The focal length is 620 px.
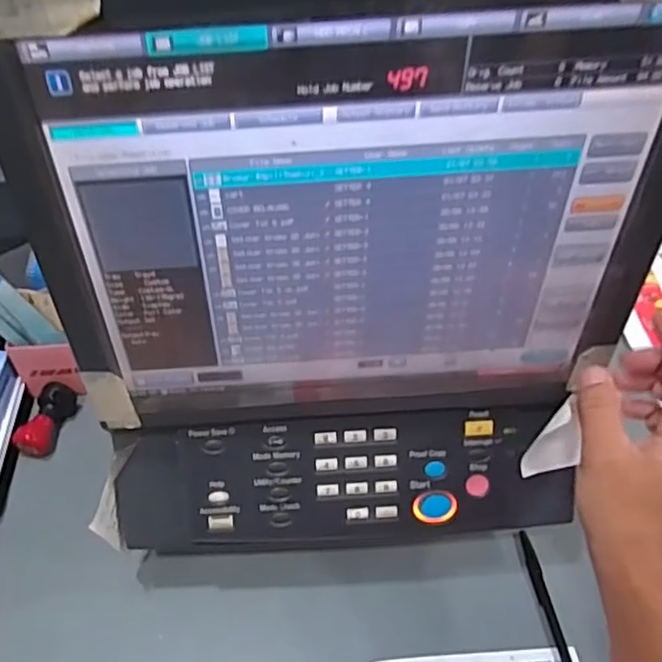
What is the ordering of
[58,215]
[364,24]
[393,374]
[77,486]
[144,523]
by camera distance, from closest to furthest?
[364,24], [58,215], [393,374], [144,523], [77,486]

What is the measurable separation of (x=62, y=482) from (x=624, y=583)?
0.479 meters

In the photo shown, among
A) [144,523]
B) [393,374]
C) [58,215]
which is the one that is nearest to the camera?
[58,215]

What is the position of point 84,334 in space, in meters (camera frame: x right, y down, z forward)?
(-0.155, 0.003, 0.377)

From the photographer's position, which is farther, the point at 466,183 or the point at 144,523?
the point at 144,523

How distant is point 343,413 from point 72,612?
29.1 centimetres

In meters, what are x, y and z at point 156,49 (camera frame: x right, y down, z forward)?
(-0.080, -0.125, 0.285)

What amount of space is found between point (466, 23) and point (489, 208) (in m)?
0.097

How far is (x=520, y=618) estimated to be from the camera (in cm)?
50.3

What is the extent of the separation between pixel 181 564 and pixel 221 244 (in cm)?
32.2

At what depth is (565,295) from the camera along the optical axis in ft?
1.321

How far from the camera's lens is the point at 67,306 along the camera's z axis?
1.190 ft

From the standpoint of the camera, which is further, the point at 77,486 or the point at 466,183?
the point at 77,486

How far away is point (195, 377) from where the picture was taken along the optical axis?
1.362 ft

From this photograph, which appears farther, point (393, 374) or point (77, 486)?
point (77, 486)

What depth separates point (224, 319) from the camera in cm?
38.6

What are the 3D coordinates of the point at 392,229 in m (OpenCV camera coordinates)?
(0.032, -0.055, 0.357)

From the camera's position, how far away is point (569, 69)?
12.27 inches

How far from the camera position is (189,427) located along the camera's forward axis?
1.470 ft

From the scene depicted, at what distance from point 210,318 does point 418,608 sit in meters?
0.313

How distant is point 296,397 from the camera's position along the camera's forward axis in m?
0.434

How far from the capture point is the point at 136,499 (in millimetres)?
467

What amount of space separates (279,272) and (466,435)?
7.80 inches
